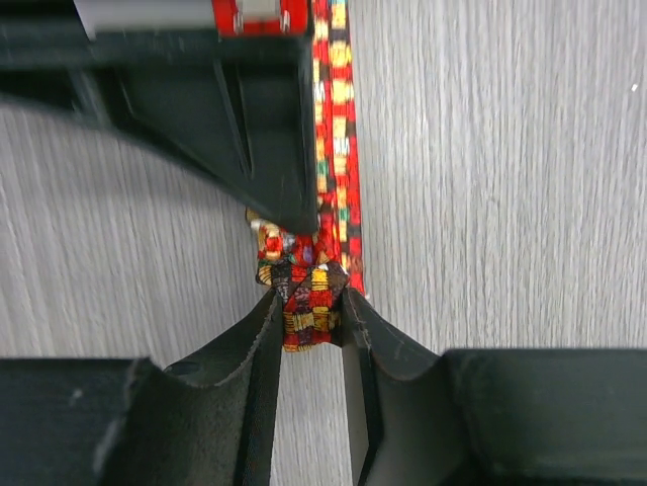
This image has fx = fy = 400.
Estimate how far point (448, 363) lies from point (16, 236) in the physical scene. Around 20.3 centimeters
Measure the straight-line distance from point (168, 131) to point (384, 430). Around 10.4 centimeters
How far off is point (448, 363) from whoever took this picture? Around 3.9 centimeters
Tell me how far it is between point (515, 256) and point (19, 285). Around 22.5 centimeters
Depth of point (589, 107) from the viewer? Around 16.6 centimeters
